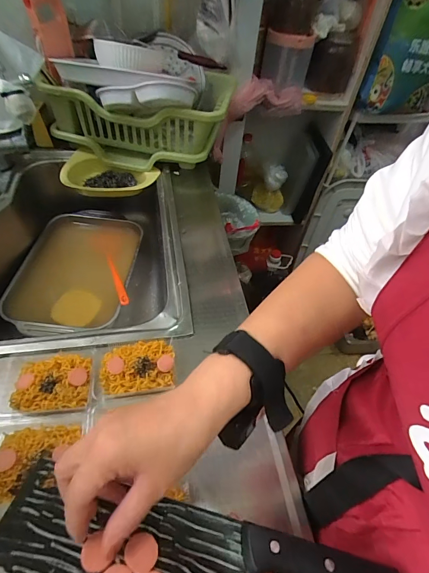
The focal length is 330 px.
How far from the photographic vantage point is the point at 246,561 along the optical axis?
0.800 feet

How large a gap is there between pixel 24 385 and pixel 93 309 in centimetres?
30.9

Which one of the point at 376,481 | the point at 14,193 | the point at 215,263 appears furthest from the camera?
the point at 215,263

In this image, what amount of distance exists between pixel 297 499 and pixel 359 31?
1124 millimetres

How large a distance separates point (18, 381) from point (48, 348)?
0.198 ft

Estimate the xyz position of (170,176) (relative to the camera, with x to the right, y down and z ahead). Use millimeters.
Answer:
(-108, -271, 817)

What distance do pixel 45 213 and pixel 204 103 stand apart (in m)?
0.498

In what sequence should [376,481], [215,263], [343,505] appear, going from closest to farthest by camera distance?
1. [376,481]
2. [343,505]
3. [215,263]

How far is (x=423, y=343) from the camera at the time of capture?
0.687 feet

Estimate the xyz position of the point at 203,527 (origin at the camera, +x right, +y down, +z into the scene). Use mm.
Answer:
(-8, 182, 255)

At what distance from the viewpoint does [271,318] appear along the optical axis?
11.08 inches

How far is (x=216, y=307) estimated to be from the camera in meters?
1.515

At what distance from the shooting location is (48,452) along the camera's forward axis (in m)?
0.377

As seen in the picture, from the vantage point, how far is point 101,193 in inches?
31.08

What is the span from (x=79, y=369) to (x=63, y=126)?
645mm

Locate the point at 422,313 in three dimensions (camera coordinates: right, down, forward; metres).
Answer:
(0.131, 0.017, 0.211)

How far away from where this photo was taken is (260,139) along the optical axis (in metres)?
1.173

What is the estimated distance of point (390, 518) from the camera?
0.274 meters

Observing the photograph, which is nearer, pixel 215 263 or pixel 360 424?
pixel 360 424

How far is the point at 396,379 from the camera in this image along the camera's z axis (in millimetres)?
229

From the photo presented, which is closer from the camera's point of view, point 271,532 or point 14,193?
point 271,532

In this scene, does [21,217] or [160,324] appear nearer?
[160,324]

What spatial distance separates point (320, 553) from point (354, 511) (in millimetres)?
79
